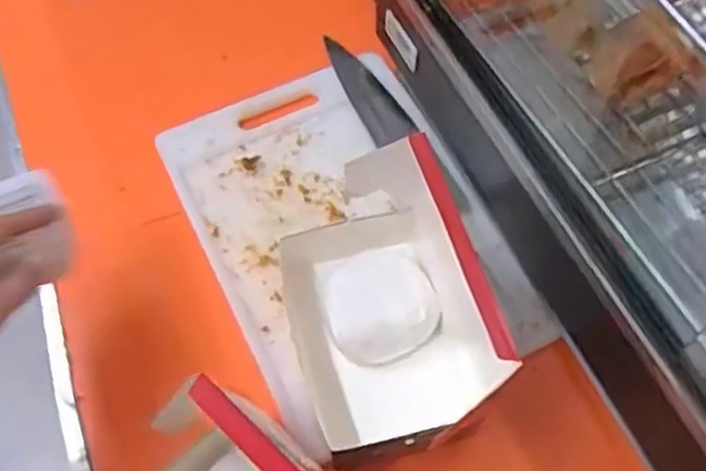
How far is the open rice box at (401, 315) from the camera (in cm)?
57.1
